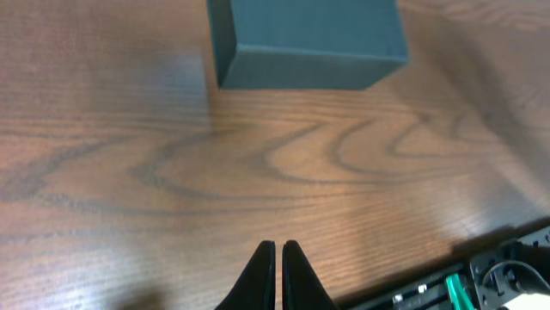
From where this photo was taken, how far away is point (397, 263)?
34.8 centimetres from the camera.
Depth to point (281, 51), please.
About 25.2 centimetres from the camera.
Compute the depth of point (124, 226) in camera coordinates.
24.5 centimetres.
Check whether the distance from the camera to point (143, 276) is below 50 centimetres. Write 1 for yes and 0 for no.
1
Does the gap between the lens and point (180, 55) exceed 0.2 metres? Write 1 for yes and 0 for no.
1
